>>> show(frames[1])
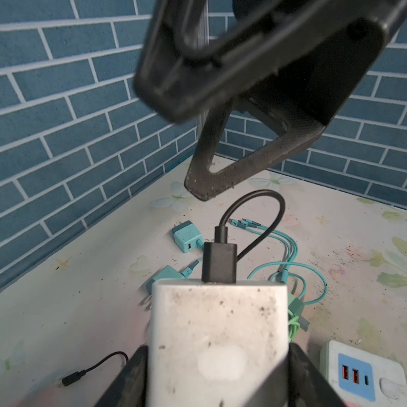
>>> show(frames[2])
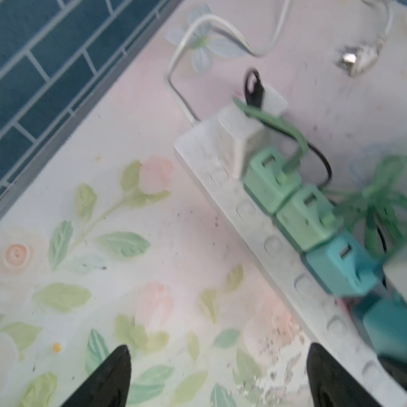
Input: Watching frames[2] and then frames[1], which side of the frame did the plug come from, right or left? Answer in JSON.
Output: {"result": "right"}
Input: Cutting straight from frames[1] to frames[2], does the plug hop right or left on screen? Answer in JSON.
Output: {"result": "right"}
